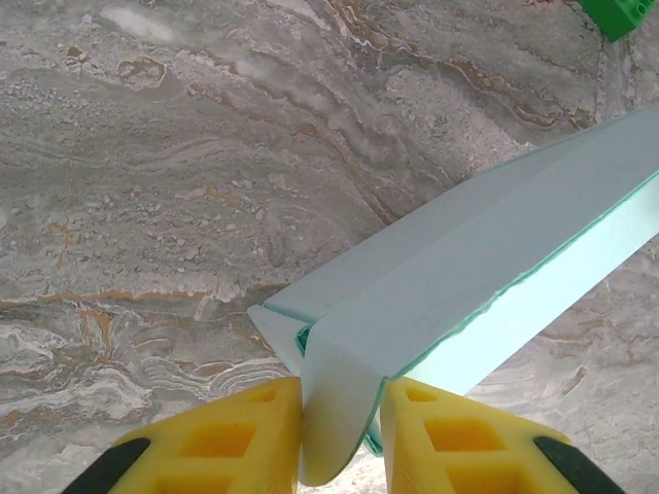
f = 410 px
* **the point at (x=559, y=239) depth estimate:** 4.2 inches
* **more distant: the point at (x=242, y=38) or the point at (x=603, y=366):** The point at (x=603, y=366)
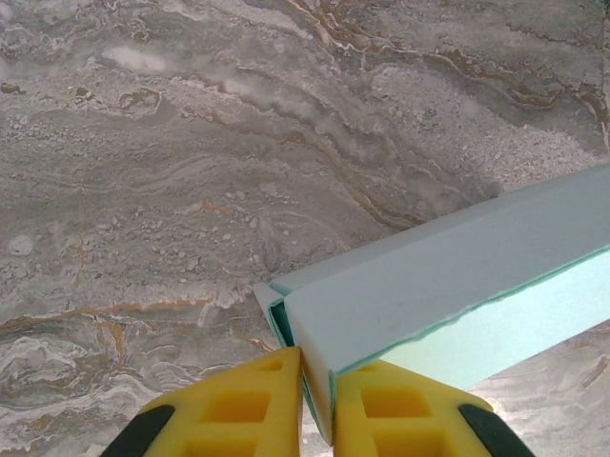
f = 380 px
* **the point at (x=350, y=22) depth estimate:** 9.1 inches
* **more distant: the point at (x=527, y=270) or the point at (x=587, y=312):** The point at (x=587, y=312)
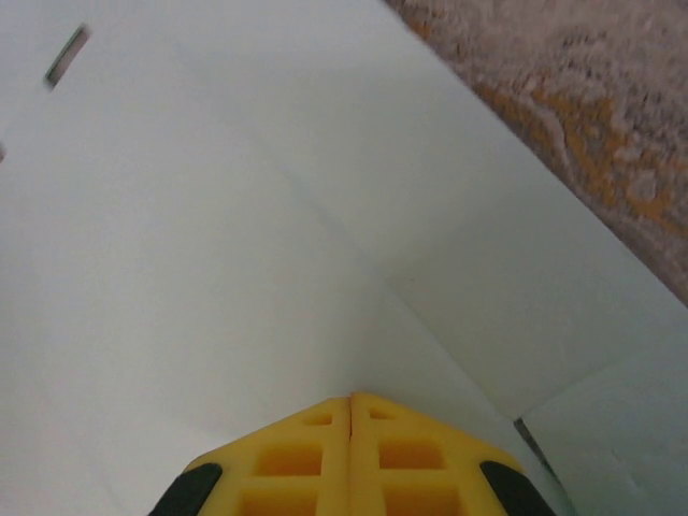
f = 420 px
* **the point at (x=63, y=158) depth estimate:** 4.7 inches
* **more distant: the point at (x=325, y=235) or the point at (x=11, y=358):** The point at (x=11, y=358)
